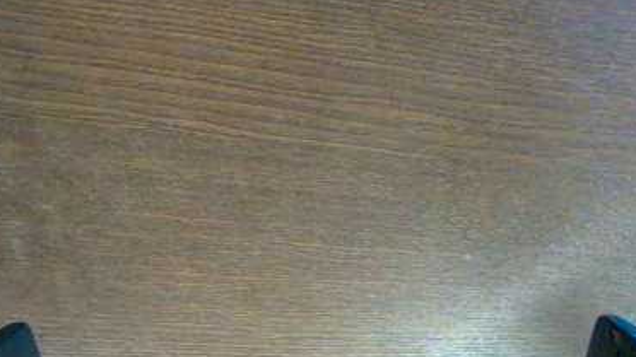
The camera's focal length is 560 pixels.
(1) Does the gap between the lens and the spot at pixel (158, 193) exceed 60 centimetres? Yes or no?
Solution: No
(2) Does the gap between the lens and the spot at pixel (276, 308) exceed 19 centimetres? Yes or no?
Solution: Yes
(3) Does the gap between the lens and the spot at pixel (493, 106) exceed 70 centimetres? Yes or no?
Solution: No
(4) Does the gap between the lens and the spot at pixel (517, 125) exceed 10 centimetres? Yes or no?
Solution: Yes
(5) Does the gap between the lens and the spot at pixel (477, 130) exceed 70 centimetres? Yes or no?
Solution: No
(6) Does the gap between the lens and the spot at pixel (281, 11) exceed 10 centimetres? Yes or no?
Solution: Yes
